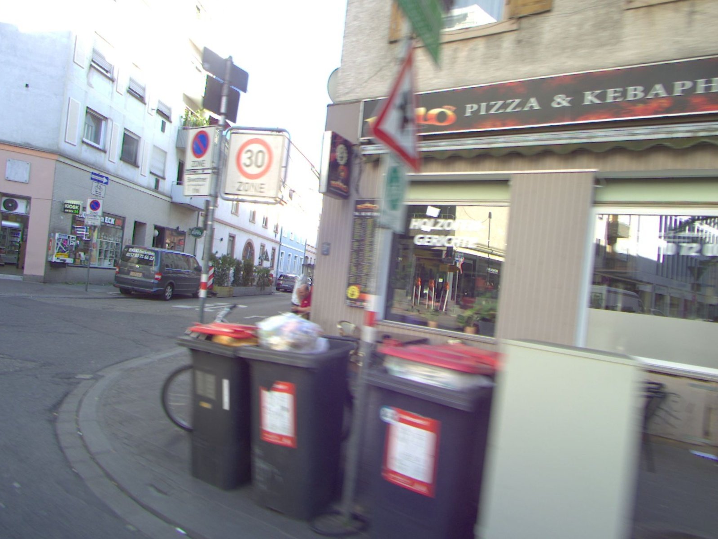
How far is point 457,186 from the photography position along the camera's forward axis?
6992 mm

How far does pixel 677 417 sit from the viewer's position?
5.05 meters

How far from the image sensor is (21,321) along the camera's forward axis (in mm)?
8757

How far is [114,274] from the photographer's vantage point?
766 inches

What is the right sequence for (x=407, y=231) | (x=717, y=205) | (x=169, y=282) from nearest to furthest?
(x=407, y=231), (x=717, y=205), (x=169, y=282)

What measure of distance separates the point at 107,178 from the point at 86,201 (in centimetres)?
147

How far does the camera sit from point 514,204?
606 centimetres

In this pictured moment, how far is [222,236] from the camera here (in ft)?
100

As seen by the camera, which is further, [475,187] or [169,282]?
[169,282]

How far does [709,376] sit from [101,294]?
1747 cm

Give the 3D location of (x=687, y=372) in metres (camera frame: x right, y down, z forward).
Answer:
(3.76, 1.14, 5.16)

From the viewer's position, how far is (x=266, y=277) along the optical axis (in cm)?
2991

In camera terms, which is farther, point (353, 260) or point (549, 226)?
point (353, 260)

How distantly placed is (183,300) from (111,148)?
22.8ft

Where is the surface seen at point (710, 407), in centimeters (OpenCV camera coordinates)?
(387, 146, 495)

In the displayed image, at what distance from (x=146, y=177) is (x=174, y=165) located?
2698mm

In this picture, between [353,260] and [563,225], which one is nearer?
[563,225]

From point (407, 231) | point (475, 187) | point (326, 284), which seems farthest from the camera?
point (326, 284)

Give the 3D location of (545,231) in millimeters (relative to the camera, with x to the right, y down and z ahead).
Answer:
(2436, -480, 5859)

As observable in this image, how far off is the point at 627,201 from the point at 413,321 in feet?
10.8

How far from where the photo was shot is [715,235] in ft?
19.2

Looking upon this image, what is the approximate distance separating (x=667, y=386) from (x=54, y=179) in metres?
18.5

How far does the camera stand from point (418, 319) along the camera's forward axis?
7.07 meters
